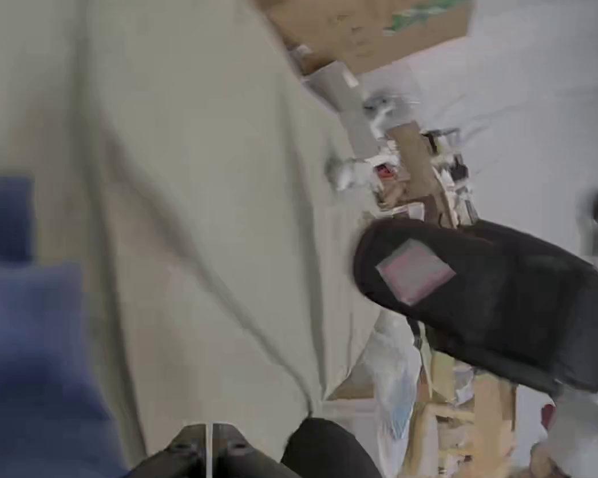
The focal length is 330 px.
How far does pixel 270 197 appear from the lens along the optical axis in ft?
0.938

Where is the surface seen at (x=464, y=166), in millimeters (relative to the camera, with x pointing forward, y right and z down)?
(2359, 1304, -584)

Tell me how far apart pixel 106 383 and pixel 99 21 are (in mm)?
215

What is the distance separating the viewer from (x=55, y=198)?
0.351 feet

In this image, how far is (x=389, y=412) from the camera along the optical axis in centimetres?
48.6

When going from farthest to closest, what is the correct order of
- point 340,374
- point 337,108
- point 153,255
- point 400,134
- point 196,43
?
point 400,134 → point 337,108 → point 340,374 → point 196,43 → point 153,255

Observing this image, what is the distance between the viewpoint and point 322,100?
2.202ft

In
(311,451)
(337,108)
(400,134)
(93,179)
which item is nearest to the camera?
(93,179)

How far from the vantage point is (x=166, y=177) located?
172mm

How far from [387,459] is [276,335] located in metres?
0.389

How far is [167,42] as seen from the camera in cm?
21.4

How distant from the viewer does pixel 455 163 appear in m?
2.363

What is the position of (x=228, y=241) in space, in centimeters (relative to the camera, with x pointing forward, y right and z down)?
(20.9, -4.5, 0.1)

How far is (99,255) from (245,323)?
0.358 ft

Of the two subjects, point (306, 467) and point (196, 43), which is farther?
point (196, 43)

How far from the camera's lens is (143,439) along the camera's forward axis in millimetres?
117

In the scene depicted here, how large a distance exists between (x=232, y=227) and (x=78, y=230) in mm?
114

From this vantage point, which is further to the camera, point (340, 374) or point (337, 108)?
point (337, 108)

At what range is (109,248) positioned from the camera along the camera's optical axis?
0.126 m

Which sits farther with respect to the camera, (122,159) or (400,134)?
(400,134)

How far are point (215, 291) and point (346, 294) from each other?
0.730 feet

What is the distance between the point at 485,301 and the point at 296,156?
0.980 ft

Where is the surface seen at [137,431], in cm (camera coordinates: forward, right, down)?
(11.5, -7.0, 8.7)
